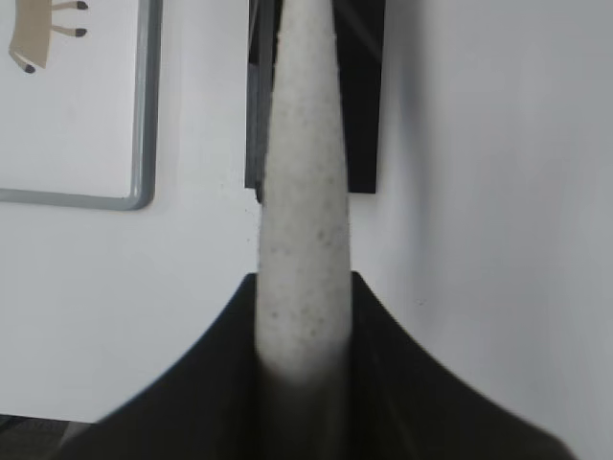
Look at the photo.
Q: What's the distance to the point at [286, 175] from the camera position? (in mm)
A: Roughly 86 millimeters from the viewpoint.
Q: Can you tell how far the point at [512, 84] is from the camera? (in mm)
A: Maybe 267 millimeters.
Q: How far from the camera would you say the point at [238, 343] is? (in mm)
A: Somewhere near 85 millimeters.
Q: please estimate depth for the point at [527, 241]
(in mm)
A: Close to 275 millimeters.
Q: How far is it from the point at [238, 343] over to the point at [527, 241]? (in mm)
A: I'd say 237 millimeters.
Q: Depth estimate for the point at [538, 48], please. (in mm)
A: The camera is 264 millimeters from the point at [538, 48].
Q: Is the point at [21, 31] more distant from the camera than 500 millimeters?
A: no
